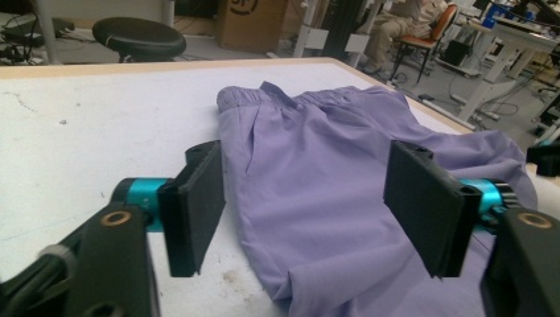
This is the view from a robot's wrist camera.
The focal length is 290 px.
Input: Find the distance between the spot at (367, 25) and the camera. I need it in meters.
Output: 2.614 meters
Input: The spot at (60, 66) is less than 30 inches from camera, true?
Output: Yes
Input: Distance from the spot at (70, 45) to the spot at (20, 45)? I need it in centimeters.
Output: 26.8 centimeters
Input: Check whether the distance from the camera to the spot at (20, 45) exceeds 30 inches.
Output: Yes
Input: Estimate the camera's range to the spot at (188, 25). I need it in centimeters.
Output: 246.5 centimeters
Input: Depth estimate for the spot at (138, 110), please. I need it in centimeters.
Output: 29.5 centimeters
